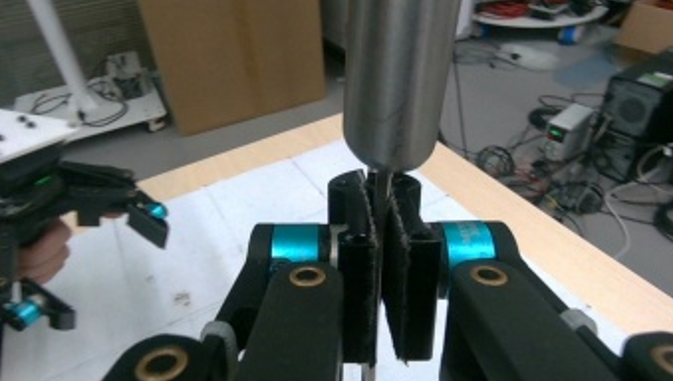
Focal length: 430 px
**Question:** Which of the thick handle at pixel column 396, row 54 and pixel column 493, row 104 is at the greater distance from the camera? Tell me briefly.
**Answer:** Pixel column 493, row 104, I'd say.

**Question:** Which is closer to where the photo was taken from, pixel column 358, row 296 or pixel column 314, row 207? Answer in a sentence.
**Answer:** Pixel column 358, row 296 is closest.

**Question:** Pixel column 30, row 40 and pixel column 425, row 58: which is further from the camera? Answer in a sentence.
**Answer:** That's pixel column 30, row 40.

